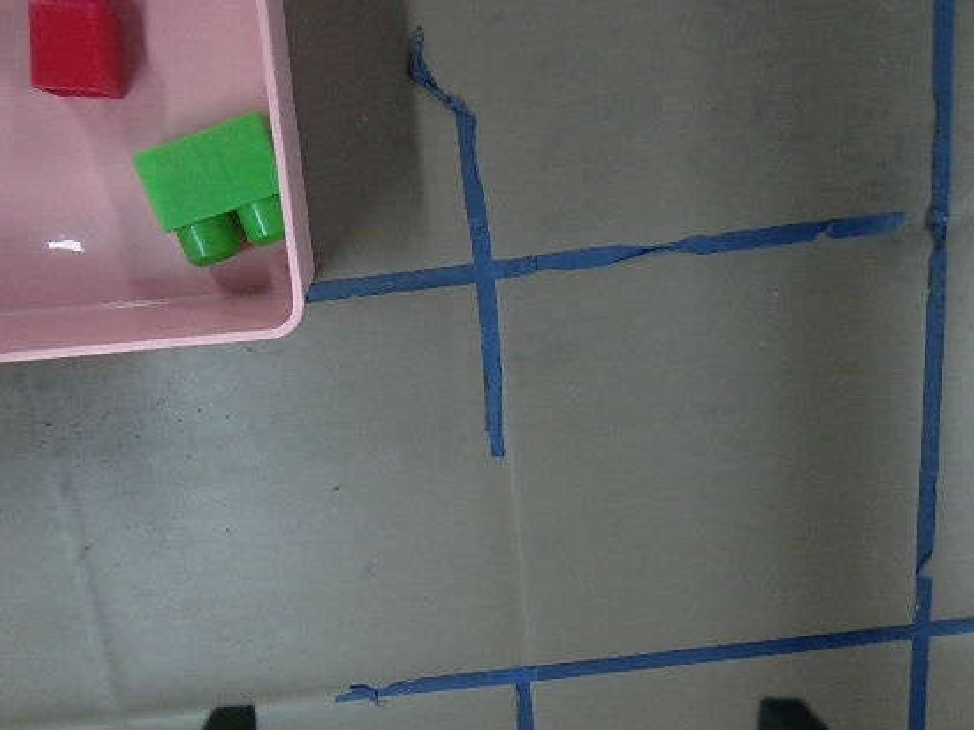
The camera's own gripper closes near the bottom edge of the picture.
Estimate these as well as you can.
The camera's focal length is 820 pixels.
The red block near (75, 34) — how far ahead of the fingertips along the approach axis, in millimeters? Around 234 millimeters
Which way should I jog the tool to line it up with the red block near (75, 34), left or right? Left
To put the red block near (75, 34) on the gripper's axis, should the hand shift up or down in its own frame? Up
